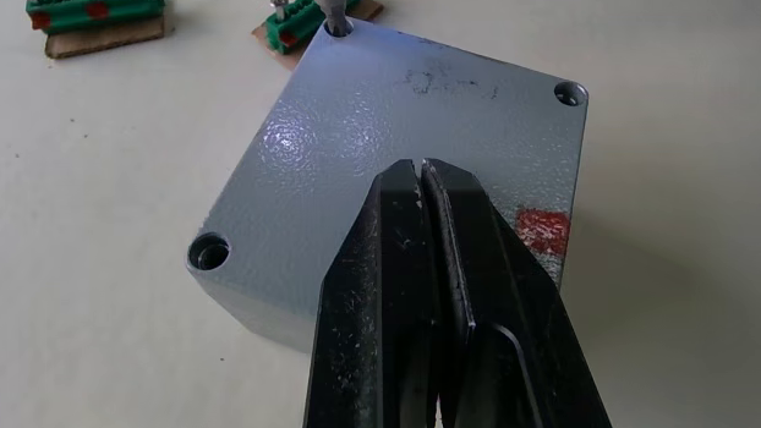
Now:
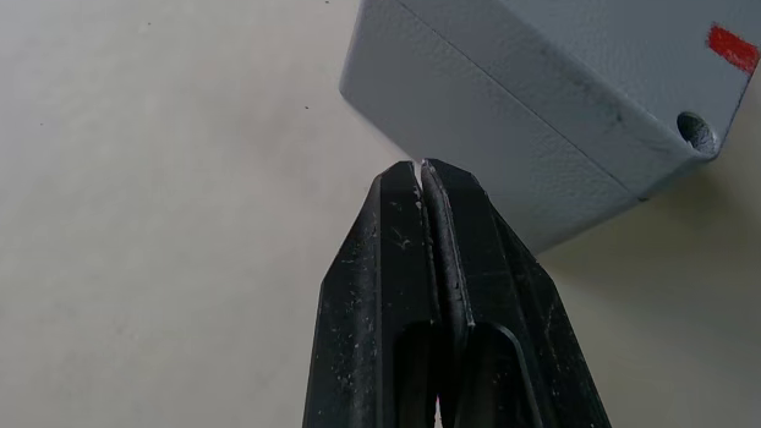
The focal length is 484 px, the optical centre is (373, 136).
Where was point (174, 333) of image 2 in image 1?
out of view
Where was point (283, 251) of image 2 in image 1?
out of view
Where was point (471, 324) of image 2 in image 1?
on the gripper
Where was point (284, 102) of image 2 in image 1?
[198, 368]
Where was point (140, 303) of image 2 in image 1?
out of view
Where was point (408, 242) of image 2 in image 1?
on the gripper
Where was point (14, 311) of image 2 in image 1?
out of view
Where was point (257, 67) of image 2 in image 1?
[163, 343]
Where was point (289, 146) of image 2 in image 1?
[217, 415]
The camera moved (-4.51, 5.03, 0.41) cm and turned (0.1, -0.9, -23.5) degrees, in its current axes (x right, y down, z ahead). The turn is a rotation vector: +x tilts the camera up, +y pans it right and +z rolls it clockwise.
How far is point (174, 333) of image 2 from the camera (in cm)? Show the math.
Same point in image 1: out of view, so can't triangulate
Depth by eye ≈ 9.9 cm
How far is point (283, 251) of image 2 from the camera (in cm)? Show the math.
Same point in image 1: out of view, so can't triangulate
Depth by eye ≈ 11.2 cm
